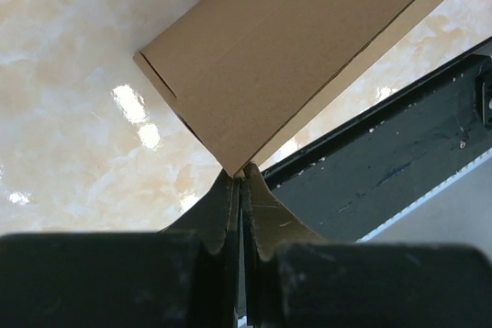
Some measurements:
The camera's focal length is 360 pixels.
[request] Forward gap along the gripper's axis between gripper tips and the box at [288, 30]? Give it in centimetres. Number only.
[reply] 4.1
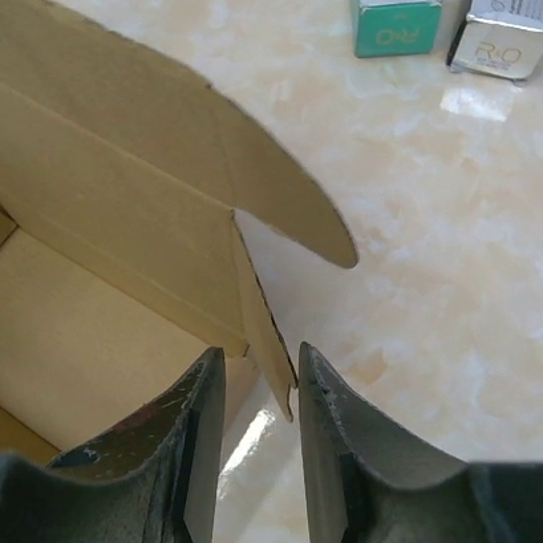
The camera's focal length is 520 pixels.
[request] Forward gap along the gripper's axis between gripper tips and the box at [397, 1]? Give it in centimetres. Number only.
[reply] 23.0
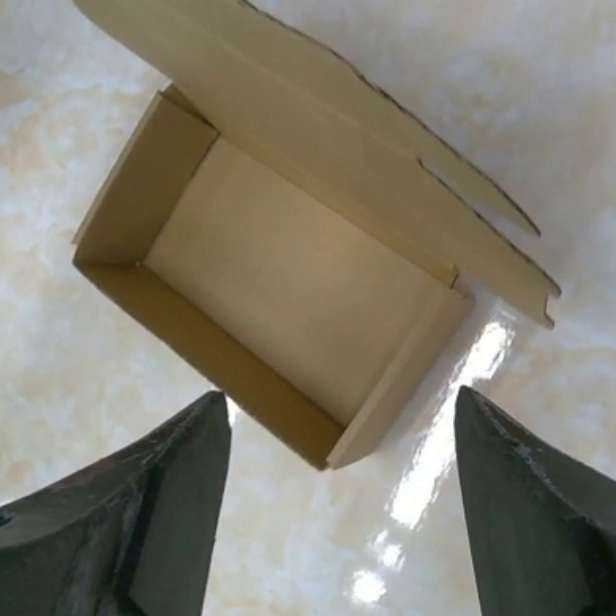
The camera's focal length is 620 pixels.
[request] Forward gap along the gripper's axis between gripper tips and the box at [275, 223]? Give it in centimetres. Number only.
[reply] 17.4
